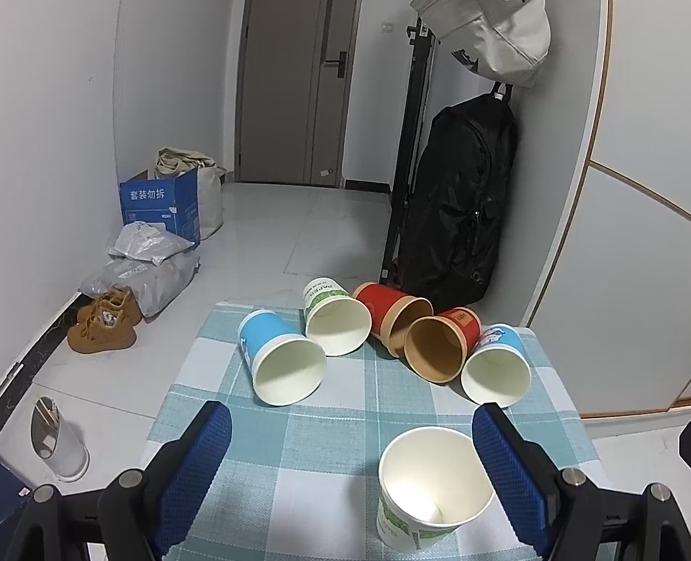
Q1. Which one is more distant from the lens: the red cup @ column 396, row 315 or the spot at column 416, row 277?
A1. spot at column 416, row 277

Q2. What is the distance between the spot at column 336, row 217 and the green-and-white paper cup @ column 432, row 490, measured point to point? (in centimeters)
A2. 192.8

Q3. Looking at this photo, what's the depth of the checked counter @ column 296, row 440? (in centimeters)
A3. 27.0

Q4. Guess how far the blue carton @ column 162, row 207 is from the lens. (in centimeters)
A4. 124.0

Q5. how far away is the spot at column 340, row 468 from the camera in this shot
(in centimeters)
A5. 24.8

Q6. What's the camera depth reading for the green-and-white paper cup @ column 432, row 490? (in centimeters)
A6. 20.1

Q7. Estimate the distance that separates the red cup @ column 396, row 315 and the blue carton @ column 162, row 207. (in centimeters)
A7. 124.2

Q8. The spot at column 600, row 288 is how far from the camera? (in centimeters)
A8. 48.4

